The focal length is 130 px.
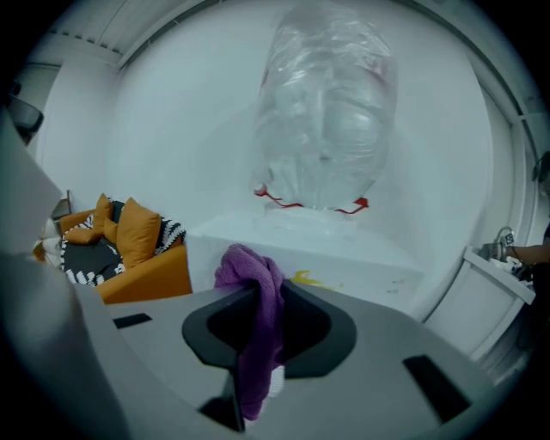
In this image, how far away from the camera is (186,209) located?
56.8cm

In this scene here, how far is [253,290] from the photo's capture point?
9.1 cm

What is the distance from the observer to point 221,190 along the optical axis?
505 millimetres

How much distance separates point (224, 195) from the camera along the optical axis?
505 mm

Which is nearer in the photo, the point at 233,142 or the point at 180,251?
the point at 233,142

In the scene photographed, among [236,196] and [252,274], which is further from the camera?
[236,196]

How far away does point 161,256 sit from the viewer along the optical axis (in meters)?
0.466

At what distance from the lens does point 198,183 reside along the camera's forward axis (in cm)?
52.6

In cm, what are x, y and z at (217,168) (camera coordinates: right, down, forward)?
(-24.0, -20.6, 48.9)

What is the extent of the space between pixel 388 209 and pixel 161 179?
1.098m

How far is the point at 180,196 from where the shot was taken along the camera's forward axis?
1.851ft

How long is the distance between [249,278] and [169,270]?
2.063 ft

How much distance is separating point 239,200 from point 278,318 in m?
0.457

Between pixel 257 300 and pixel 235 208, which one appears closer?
pixel 257 300

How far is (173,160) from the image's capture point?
1.751 ft

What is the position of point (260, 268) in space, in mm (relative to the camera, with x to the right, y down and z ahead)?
(-12, 40, 99)

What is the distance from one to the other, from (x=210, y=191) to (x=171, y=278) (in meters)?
0.457

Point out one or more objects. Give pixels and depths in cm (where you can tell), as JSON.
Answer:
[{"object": "orange sofa", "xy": [153, 279]}, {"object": "water dispenser", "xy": [344, 253]}, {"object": "purple cloth", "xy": [247, 269], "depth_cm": 9.8}]
